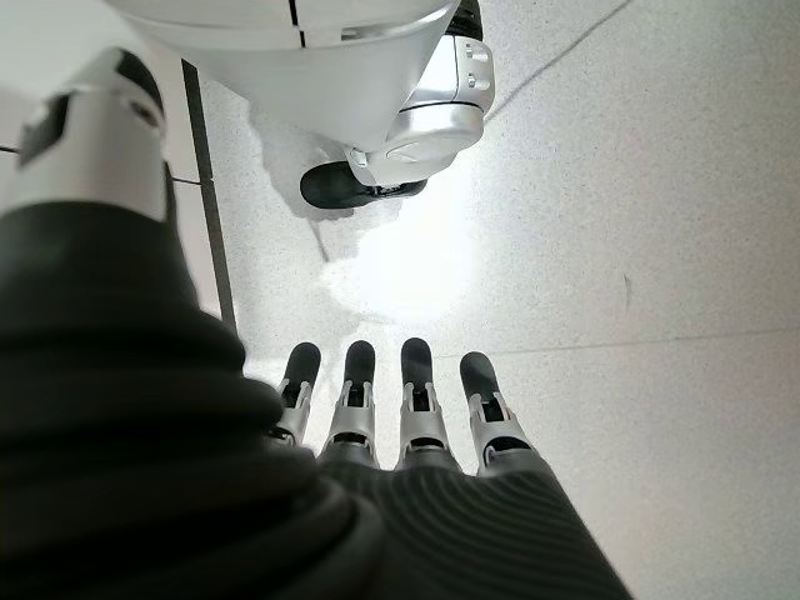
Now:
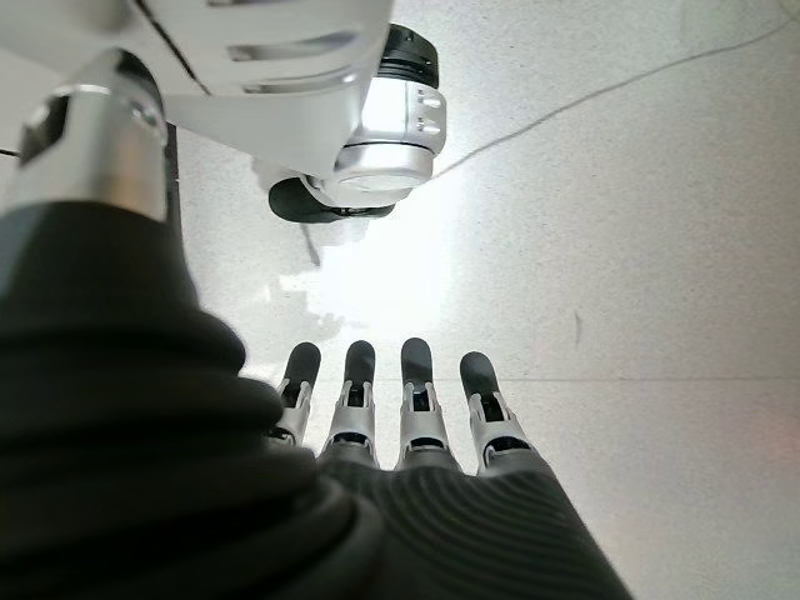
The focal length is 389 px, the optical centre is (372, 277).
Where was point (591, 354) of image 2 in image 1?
[644, 315]
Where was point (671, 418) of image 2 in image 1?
[733, 374]
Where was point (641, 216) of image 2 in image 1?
[688, 166]
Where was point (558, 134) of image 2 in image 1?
[591, 89]
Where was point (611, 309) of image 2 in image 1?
[662, 267]
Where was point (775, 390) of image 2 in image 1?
out of view
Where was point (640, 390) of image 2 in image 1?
[698, 348]
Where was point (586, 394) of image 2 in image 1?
[641, 357]
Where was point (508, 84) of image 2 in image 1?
[534, 42]
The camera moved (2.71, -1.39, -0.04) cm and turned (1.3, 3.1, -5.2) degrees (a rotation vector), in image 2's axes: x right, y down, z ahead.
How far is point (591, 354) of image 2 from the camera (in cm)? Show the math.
In image 1: (644, 315)
Lens distortion: too large to triangulate
Depth ~ 66.1 cm
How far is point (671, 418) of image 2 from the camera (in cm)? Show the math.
In image 1: (733, 374)
Lens distortion: too large to triangulate
Depth ~ 69.1 cm
